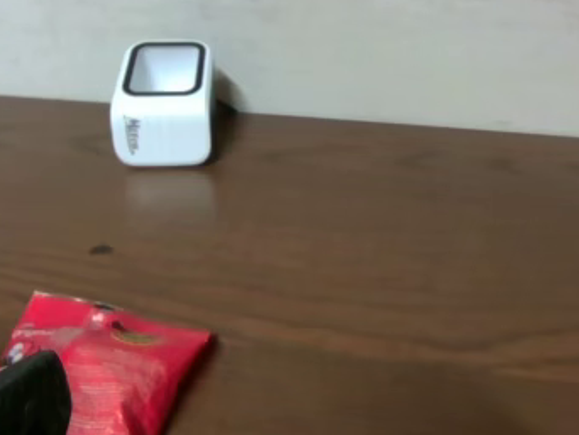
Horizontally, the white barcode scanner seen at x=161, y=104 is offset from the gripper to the left.
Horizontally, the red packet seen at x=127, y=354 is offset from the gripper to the left.
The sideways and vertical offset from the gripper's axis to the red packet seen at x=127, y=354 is 0.10 meters left and 0.11 meters down.
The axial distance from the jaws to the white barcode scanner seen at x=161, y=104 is 0.40 meters.
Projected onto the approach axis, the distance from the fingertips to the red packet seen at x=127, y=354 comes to 0.14 meters.
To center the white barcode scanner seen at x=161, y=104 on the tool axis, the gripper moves 0.15 meters left and 0.05 meters down.
